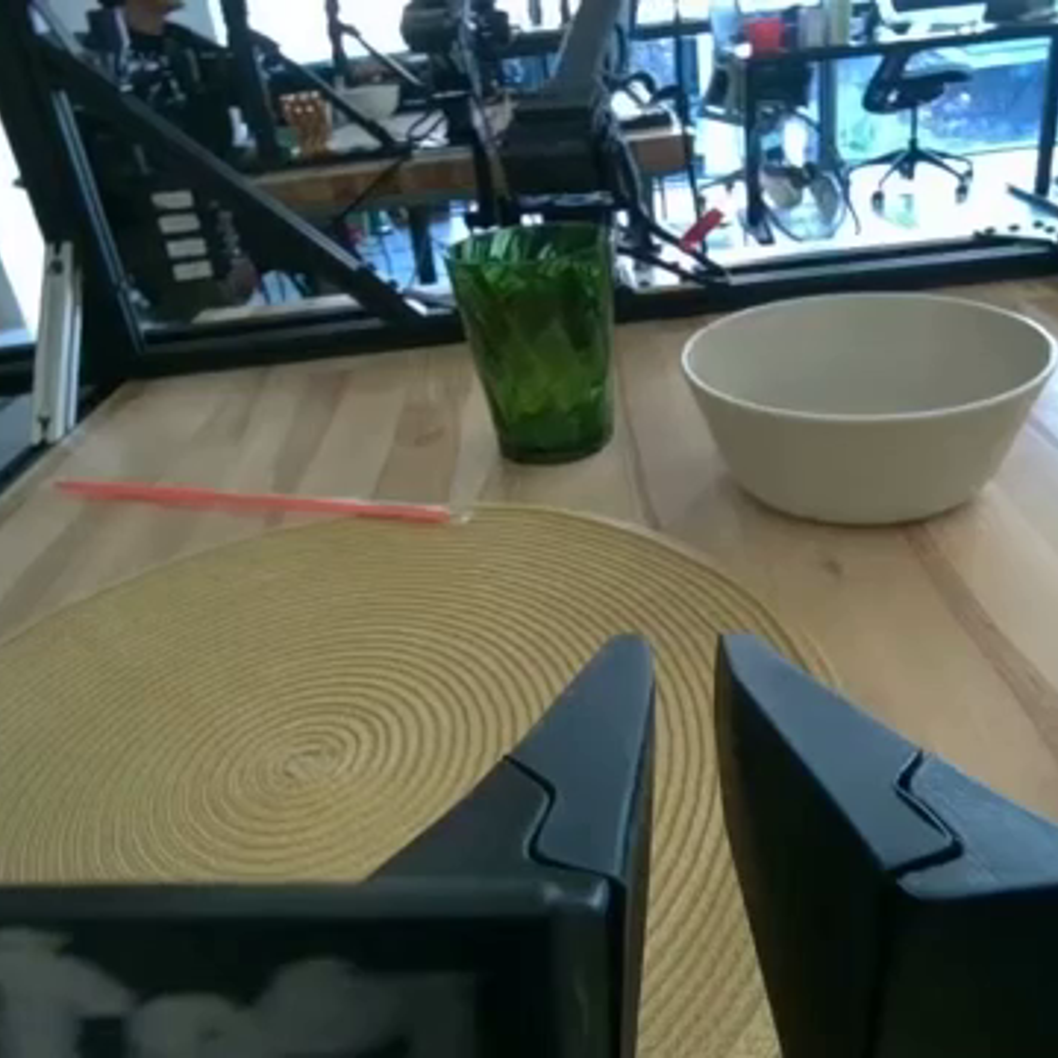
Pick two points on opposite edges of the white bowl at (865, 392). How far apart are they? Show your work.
Actual span ≈ 13.3 cm
Edges: (703, 409), (1030, 409)
Span in pixels = 1030 - 703 = 327 px
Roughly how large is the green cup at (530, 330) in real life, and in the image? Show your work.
Actual span ≈ 12.6 cm
Edges: (530, 227), (530, 462)
Span in pixels = 462 - 227 = 235 px
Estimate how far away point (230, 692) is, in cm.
36.3
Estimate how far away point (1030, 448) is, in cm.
47.7
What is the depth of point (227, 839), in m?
0.298
